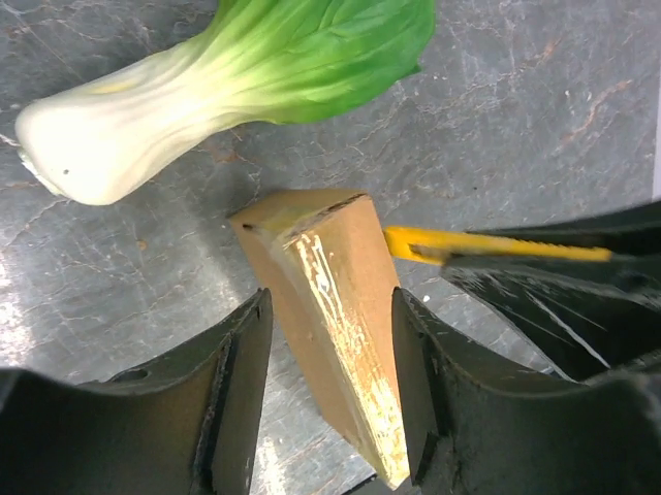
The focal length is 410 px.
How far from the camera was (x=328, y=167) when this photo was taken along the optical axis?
0.982 ft

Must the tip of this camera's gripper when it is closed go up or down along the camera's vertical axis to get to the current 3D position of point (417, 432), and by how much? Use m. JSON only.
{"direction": "down", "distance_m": 0.026}

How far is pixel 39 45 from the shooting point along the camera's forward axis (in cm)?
20.2

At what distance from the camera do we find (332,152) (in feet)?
0.979

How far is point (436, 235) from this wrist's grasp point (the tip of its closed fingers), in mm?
81

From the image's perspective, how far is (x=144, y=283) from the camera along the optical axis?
0.798 ft

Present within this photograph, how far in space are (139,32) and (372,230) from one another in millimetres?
171

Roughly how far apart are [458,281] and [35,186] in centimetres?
22.1

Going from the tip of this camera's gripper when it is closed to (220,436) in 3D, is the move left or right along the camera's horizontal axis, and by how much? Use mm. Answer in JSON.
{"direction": "left", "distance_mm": 22}

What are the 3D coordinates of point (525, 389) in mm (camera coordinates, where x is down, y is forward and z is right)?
(22, 62, 29)

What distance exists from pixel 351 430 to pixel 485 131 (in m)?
0.291

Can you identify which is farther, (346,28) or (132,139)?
(346,28)

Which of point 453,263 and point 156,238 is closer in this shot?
point 453,263

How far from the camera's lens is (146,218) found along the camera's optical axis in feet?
0.784

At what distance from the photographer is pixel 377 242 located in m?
0.216

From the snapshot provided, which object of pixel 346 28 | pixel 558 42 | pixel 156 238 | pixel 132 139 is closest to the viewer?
pixel 132 139

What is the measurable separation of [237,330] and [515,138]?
39.2 cm

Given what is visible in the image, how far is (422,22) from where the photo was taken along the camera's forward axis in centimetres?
24.0

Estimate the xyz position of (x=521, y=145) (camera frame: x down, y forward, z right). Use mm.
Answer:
(-106, 414, 189)

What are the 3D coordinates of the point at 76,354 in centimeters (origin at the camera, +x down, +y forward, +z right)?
(6.1, 23.0, -14.9)

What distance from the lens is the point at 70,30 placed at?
0.208m

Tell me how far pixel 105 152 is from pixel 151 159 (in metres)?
0.021

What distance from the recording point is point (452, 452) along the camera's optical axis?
0.069 m

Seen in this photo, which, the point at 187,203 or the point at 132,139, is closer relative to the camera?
the point at 132,139

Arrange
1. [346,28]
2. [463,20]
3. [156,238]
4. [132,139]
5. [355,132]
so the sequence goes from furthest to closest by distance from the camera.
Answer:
[463,20] > [355,132] > [156,238] > [346,28] > [132,139]

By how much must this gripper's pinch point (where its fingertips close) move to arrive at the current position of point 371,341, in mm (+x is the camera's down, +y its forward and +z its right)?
(31, 71, 21)

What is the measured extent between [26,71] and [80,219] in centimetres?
7.7
